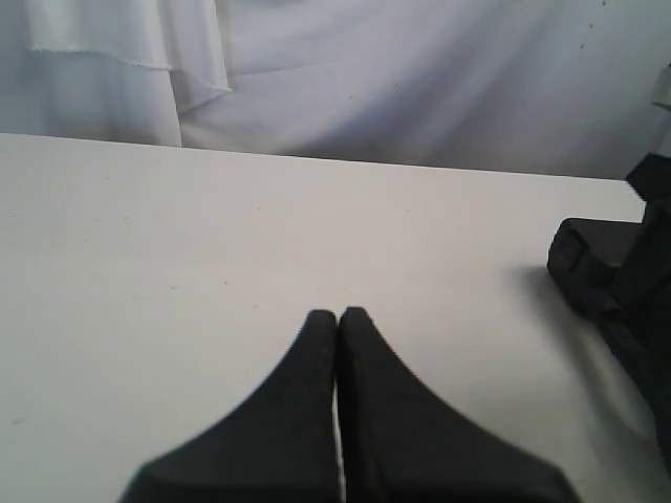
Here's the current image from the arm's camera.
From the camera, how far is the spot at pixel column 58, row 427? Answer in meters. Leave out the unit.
0.32
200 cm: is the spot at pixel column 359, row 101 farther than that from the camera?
No
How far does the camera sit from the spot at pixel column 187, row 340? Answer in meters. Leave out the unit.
0.39
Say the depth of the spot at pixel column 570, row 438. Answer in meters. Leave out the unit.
0.34
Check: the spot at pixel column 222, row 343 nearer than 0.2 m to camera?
No
